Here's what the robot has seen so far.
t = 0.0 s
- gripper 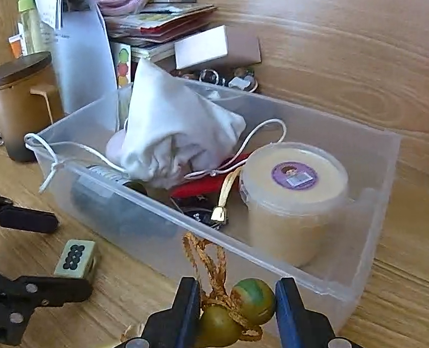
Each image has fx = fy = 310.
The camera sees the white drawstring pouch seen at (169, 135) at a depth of 21.9 centimetres.
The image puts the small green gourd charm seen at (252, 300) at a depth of 10.0 centimetres.
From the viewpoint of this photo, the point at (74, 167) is 18.8 centimetres away.
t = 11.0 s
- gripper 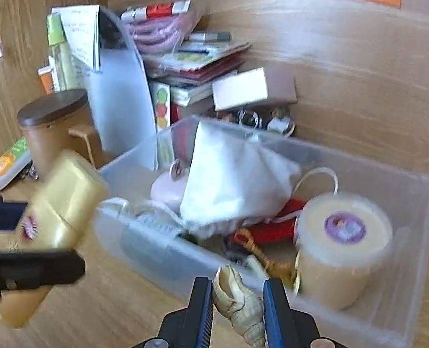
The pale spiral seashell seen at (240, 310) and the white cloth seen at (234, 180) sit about 13.1 centimetres from each other.
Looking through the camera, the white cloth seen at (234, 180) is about 23.0 centimetres away.
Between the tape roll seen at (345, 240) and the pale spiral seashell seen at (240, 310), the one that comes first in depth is the pale spiral seashell.
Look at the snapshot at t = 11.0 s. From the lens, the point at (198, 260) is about 17.0 centimetres away.
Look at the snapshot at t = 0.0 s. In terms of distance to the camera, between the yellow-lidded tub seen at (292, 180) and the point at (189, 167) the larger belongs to the point at (189, 167).
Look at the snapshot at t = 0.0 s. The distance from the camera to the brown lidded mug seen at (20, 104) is 28.6 centimetres.
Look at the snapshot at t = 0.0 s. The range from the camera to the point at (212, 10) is 35.9 centimetres.
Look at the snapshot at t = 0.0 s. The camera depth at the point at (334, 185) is 17.7 centimetres.
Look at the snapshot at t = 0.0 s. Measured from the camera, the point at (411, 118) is 28.4 centimetres away.
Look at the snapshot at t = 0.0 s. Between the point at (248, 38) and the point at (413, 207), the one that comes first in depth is the point at (413, 207).
